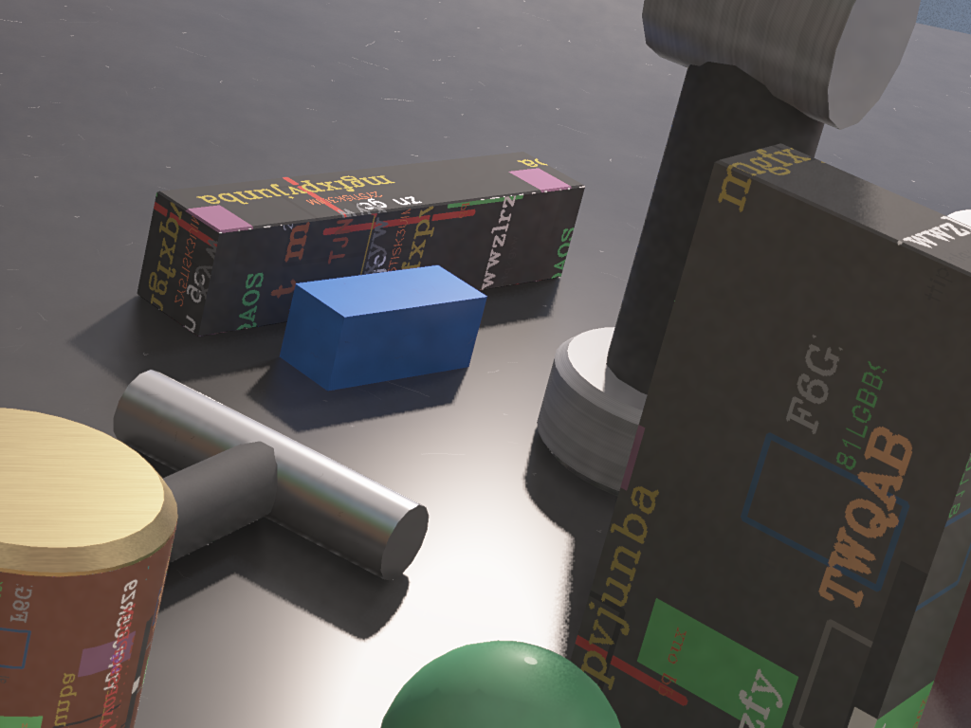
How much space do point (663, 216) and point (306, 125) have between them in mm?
344

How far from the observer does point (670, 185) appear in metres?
0.871

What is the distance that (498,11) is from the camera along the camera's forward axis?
1.440 metres

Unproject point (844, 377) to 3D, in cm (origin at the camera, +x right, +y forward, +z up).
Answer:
(9.7, 66.7, -0.4)

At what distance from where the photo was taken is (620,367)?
89.8cm

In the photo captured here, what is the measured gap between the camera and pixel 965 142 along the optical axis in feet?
4.665

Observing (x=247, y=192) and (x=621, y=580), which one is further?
(x=247, y=192)

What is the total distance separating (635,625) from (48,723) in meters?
0.216

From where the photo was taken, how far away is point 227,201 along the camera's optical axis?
94.3 cm

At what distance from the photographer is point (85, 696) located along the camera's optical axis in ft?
1.853

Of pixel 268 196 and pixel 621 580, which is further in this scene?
pixel 268 196

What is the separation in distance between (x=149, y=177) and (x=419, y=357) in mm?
191

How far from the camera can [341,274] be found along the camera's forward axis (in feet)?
3.192

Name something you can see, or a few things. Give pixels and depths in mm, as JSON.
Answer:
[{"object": "hammer", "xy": [262, 480], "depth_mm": 793}]

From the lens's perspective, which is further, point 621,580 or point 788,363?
point 621,580

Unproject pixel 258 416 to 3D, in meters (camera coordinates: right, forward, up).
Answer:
(-0.081, 0.883, -0.019)

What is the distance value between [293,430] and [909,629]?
28.1cm

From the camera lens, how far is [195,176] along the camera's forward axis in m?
1.084
